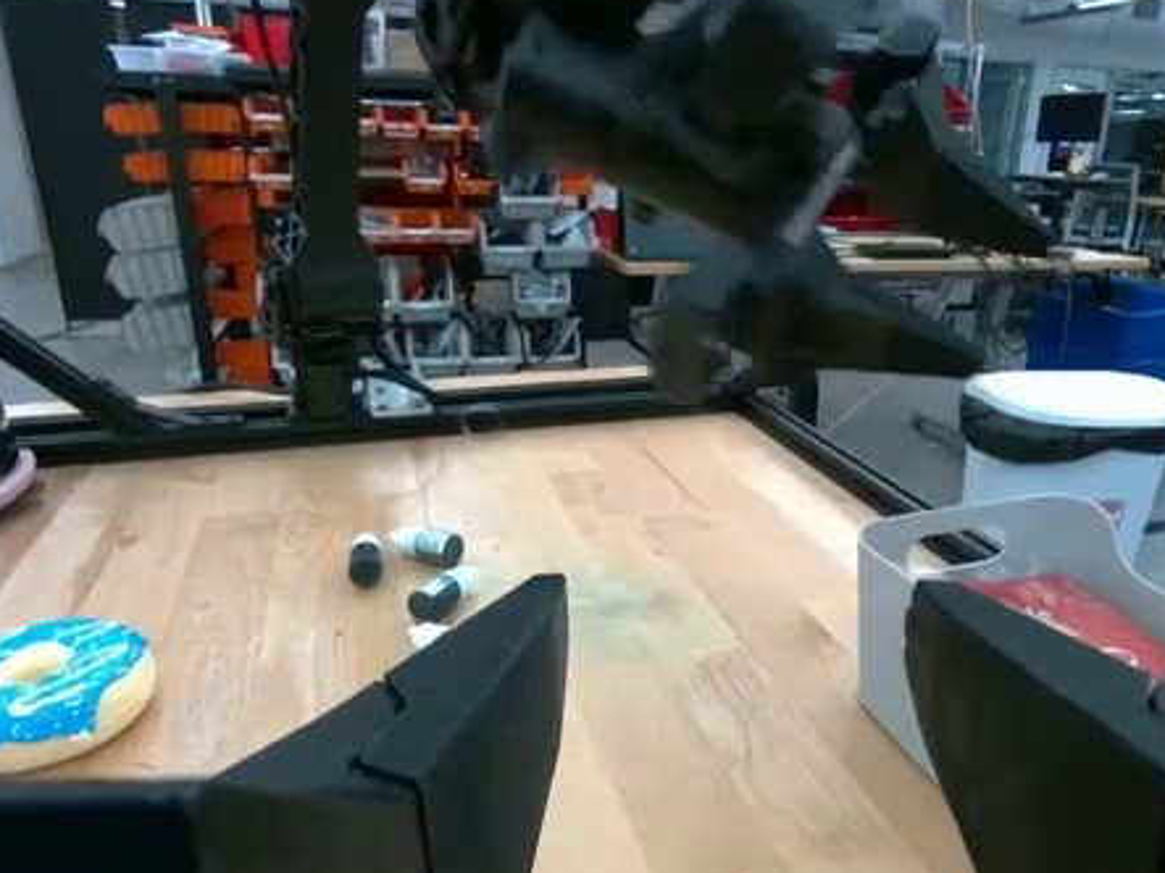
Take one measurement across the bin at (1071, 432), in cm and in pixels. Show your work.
Physical span ≈ 41.8 cm
Opposite edges: (961, 407), (1160, 475)
Apparent span = √((1160 − 961)² + (475 − 407)²) = 210 px
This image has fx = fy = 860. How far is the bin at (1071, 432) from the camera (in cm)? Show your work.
Distance = focal length × physical span ÷ apparent span = 860 × 41.8 ÷ 210 = 171.2 cm
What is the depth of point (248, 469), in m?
0.634
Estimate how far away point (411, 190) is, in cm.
213.6
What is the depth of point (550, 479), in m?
0.630
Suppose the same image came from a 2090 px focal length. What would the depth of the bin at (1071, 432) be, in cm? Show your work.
Distance = focal length × physical span ÷ apparent span = 2090 × 41.8 ÷ 210 = 416.0 cm
